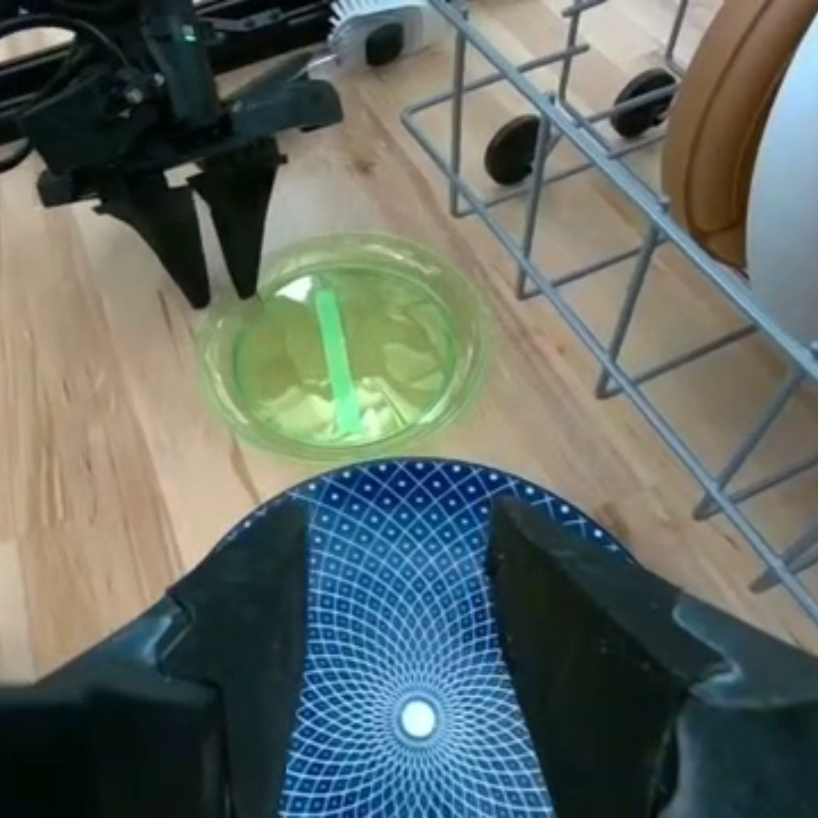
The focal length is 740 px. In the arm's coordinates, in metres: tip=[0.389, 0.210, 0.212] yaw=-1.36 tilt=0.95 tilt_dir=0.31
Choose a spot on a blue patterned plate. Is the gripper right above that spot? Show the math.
Blue patterned plate: pixel (410, 739)
Spot straight below the gripper: (449, 749)
Error right in the picture: about -0.015 m
Error up in the picture: about 0.004 m
Picture right, in the arm's axes = (cos(yaw), sin(yaw)) = (cos(-1.36), sin(-1.36)) = (0.209, -0.978)
Picture up, in the arm's axes = (-sin(yaw), cos(yaw)) = (0.978, 0.209)
Move = error right * picture right + error up * picture up = -0.015 * (0.209, -0.978) + 0.004 * (0.978, 0.209) = (0.001, 0.016) m
Goal = tip + move = (0.389, 0.210) + (0.001, 0.016) = (0.390, 0.226) m
Length of the move = sqrt(0.001^2 + 0.016^2) = 0.016 m
Lined up (within 0.02 m)? 0.016 < 0.02, so yes
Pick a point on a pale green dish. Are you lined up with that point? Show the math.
Pale green dish: pixel (344, 355)
Spot straight below the gripper: (449, 749)
Error right in the picture: about -0.041 m
Error up in the picture: about 0.198 m
Picture right, in the arm's axes = (cos(yaw), sin(yaw)) = (cos(-1.36), sin(-1.36)) = (0.209, -0.978)
Picture up, in the arm's axes = (-sin(yaw), cos(yaw)) = (0.978, 0.209)
Move = error right * picture right + error up * picture up = -0.041 * (0.209, -0.978) + 0.198 * (0.978, 0.209) = (0.185, 0.081) m
Goal = tip + move = (0.389, 0.210) + (0.185, 0.081) = (0.574, 0.291) m
Length of the move = sqrt(0.185^2 + 0.081^2) = 0.202 m
Lined up (within 0.02 m)? 0.202 >= 0.02, so no
